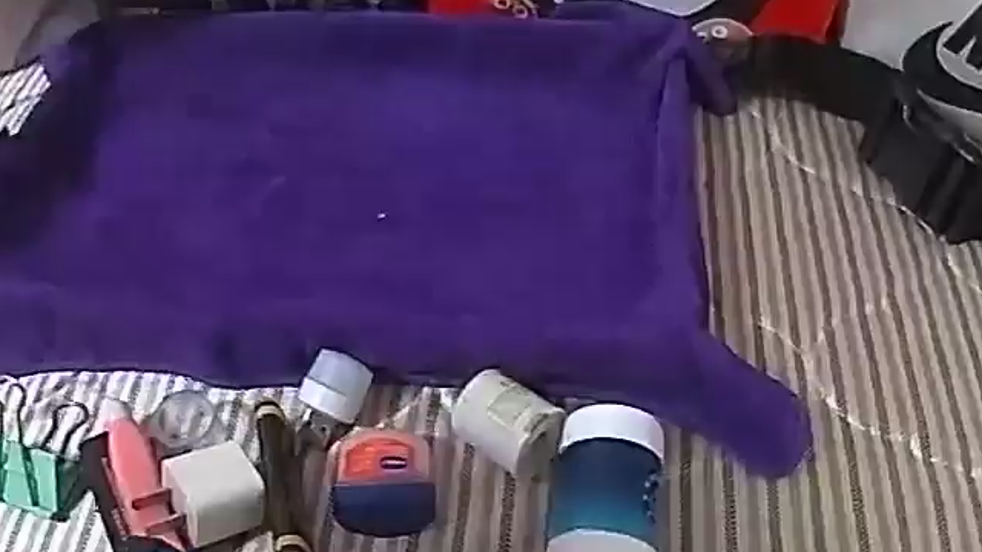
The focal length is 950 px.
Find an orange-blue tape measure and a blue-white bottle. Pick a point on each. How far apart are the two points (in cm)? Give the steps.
Orange-blue tape measure: pixel (385, 480), depth ~ 31.1 cm
Blue-white bottle: pixel (602, 515), depth ~ 29.1 cm
Gap across the image ~ 7.4 cm
Depth gap = 31.1 - 29.1 = 2.0 cm
Distance = sqrt(gap across the image**2 + depth gap**2) = sqrt(7.4**2 + 2.0**2) = 7.7 cm
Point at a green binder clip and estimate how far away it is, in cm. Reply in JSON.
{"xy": [28, 463], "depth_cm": 30.7}
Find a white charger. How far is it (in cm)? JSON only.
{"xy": [210, 492], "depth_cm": 29.6}
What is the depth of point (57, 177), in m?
0.420
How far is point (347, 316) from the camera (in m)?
0.336
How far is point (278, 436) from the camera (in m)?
0.323
